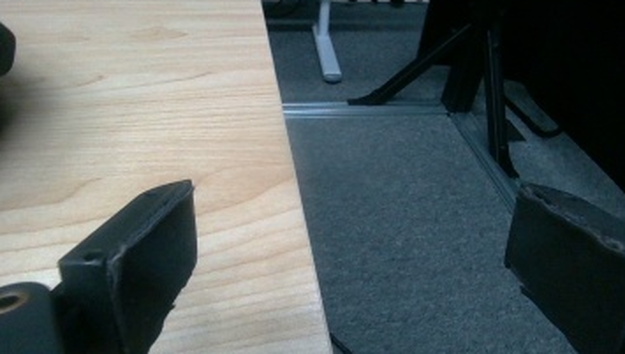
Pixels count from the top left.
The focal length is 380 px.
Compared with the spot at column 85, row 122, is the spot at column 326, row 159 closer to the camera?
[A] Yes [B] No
[B]
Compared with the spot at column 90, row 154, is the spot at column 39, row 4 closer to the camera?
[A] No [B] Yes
[A]
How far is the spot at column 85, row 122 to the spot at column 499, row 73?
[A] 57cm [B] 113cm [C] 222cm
[B]
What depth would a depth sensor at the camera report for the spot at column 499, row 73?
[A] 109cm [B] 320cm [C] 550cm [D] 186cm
[A]
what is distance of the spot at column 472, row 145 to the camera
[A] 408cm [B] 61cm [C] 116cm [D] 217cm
[C]
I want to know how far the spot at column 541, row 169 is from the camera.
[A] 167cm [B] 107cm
[B]
